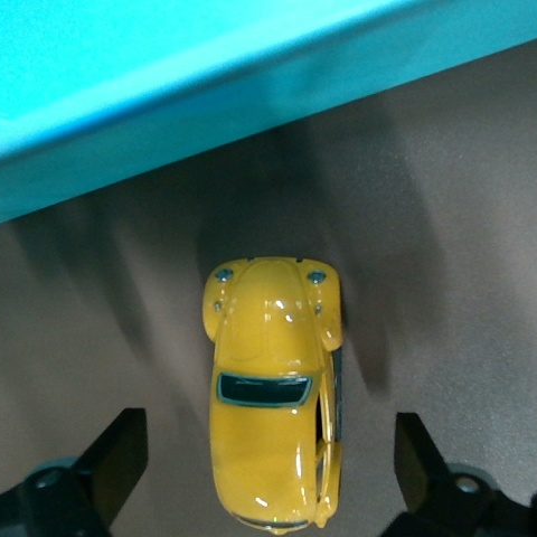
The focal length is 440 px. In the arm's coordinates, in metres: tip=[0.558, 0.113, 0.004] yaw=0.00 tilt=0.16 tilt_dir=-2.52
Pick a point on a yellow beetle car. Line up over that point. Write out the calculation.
Yellow beetle car: pixel (270, 391)
Where the gripper would land: (271, 437)
Offset right in the picture ≈ 0.005 m
Offset up in the picture ≈ 0.029 m
Picture right, in the arm's axes = (cos(yaw), sin(yaw)) = (cos(0.00), sin(0.00)) = (1.000, 0.000)
Picture up, in the arm's axes = (-sin(yaw), cos(yaw)) = (0.000, 1.000)
Move = offset right × picture right + offset up × picture up = 0.005 × (1.000, 0.000) + 0.029 × (0.000, 1.000) = (0.005, 0.029) m
Target = tip + move = (0.558, 0.113) + (0.005, 0.029) = (0.563, 0.142) m
Length of the move = √(0.005² + 0.029²) = 0.029 m
Lined up before the move (within 0.02 m)? 0.029 ≥ 0.02, so no
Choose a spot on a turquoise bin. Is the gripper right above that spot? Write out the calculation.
Turquoise bin: pixel (105, 100)
Where the gripper would land: (271, 437)
Offset right in the picture ≈ -0.013 m
Offset up in the picture ≈ 0.109 m
Picture right, in the arm's axes = (cos(yaw), sin(yaw)) = (cos(0.00), sin(0.00)) = (1.000, 0.000)
Picture up, in the arm's axes = (-sin(yaw), cos(yaw)) = (0.000, 1.000)
Move = offset right × picture right + offset up × picture up = -0.013 × (1.000, 0.000) + 0.109 × (0.000, 1.000) = (-0.013, 0.109) m
Target = tip + move = (0.558, 0.113) + (-0.013, 0.109) = (0.545, 0.222) m
Length of the move = √((-0.013)² + 0.109²) = 0.110 m
Lined up (within 0.02 m)? 0.110 ≥ 0.02, so no
